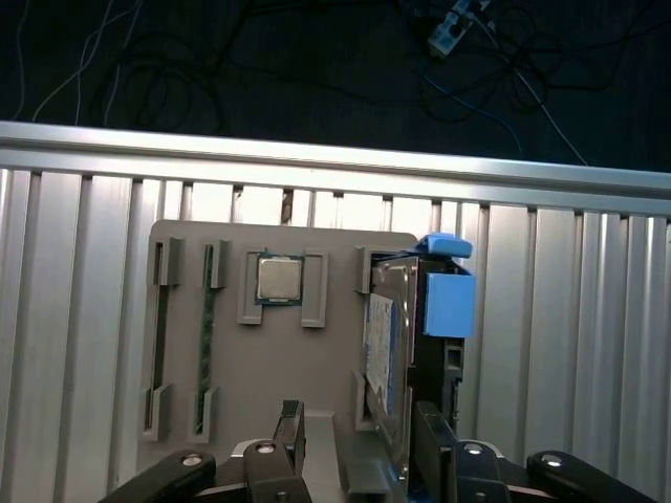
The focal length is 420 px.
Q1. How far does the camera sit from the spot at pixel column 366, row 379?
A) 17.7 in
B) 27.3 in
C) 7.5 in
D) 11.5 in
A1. D)

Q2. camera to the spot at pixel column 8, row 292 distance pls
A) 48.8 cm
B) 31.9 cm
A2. B)

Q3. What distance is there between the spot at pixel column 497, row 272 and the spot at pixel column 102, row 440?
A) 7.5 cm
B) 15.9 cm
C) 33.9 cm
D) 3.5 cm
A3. C)

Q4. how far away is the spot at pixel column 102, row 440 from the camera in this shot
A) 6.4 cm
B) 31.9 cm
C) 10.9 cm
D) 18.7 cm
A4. B)

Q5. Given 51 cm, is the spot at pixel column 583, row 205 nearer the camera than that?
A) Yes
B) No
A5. A)

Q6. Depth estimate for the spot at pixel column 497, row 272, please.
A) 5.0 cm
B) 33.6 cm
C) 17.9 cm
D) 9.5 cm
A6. B)

